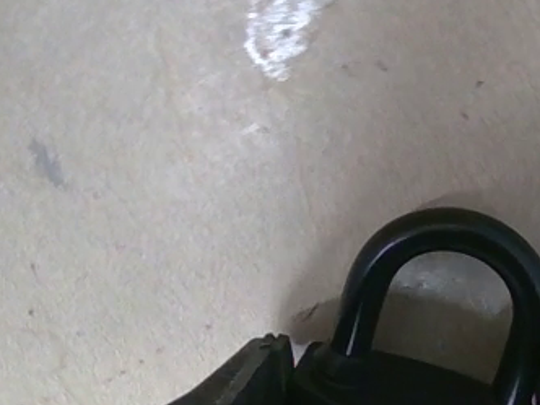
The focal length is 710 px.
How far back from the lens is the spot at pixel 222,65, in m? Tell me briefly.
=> From the lens, the spot at pixel 222,65 is about 0.139 m away.
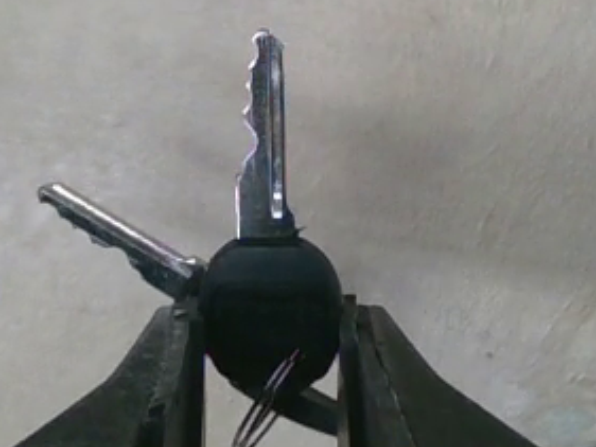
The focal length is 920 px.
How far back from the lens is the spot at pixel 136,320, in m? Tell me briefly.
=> From the lens, the spot at pixel 136,320 is about 0.203 m away.
